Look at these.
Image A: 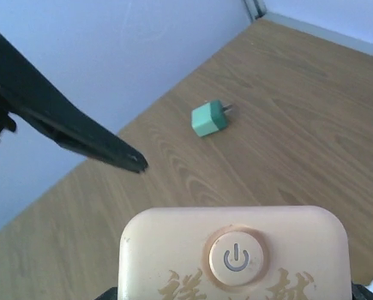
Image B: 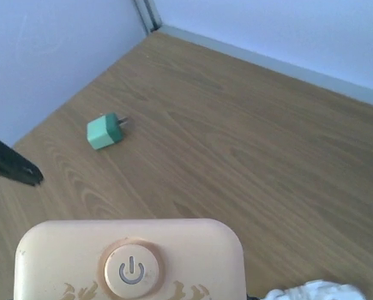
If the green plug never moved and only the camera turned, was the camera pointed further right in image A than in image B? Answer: No
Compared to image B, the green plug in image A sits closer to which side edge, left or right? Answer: Right
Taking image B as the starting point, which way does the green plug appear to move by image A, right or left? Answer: Right
